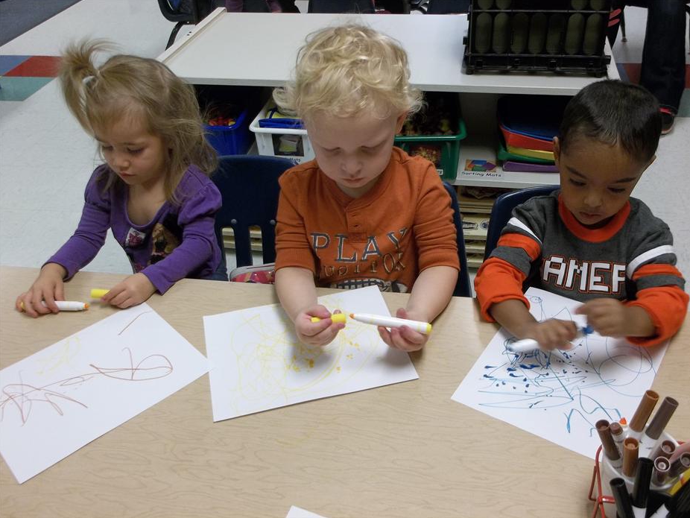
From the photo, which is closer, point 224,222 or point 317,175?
point 317,175

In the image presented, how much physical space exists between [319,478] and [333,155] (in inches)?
18.4

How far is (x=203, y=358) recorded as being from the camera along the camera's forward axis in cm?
81

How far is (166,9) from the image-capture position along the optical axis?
10.4 feet

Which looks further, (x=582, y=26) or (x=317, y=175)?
(x=582, y=26)

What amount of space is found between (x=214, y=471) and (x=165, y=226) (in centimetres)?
64

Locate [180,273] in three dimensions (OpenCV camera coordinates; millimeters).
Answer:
(-302, 27, 988)

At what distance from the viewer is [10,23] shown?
4438mm

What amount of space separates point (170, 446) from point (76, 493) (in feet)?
0.37

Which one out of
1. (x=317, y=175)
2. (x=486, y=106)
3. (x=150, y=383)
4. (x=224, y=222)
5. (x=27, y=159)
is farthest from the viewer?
(x=27, y=159)

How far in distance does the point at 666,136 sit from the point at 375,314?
2401 mm

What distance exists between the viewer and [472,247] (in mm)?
1937

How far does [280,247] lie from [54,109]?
290cm

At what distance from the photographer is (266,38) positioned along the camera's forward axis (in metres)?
1.89

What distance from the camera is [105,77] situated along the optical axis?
1008mm

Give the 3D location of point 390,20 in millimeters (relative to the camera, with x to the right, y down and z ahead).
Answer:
(166, -867, 1954)

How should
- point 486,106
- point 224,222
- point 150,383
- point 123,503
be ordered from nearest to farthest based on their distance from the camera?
point 123,503, point 150,383, point 224,222, point 486,106

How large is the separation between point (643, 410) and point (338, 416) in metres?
0.36

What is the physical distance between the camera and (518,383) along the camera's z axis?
73 cm

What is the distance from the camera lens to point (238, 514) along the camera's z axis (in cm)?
61

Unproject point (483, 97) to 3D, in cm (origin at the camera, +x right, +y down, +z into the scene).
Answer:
(50, -58, 194)

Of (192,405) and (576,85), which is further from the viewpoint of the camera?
(576,85)

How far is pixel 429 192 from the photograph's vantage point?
3.23 feet
